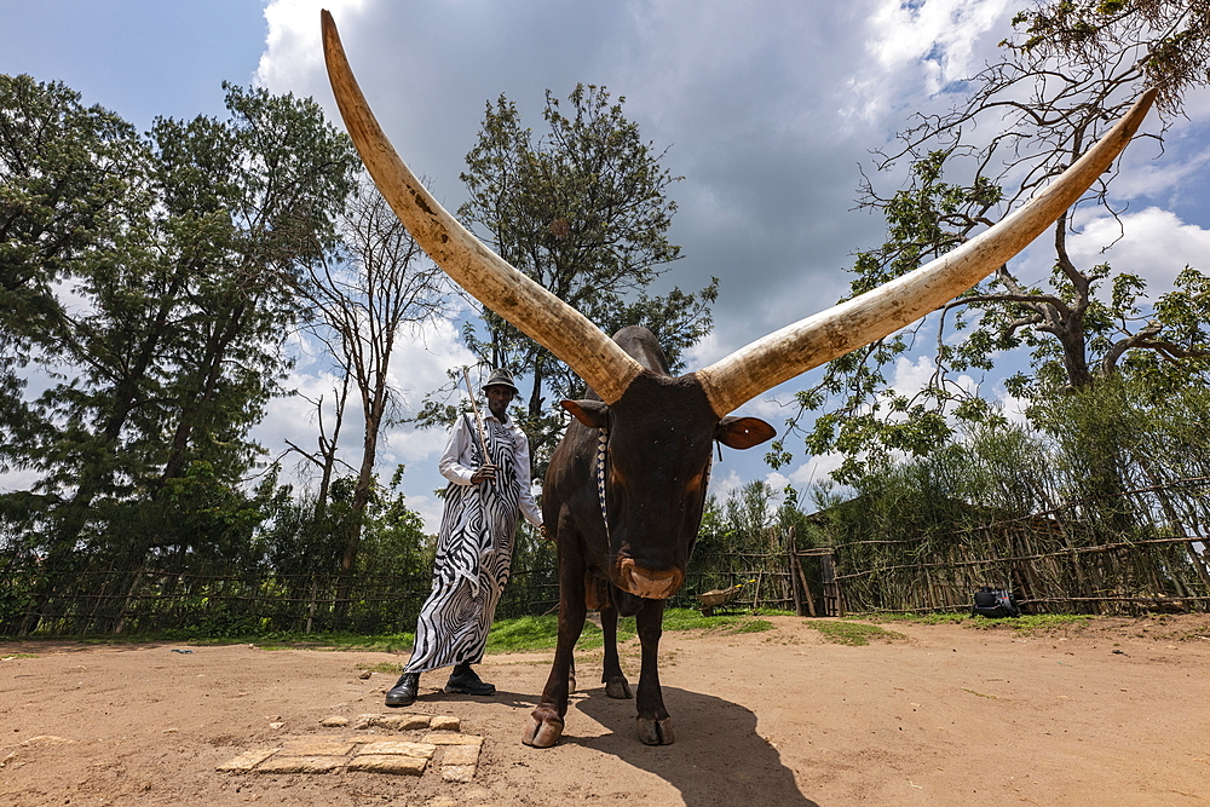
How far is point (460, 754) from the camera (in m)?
2.424
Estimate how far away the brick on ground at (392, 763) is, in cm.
224.0
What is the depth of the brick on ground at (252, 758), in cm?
227.7
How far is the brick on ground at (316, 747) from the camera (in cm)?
241.9
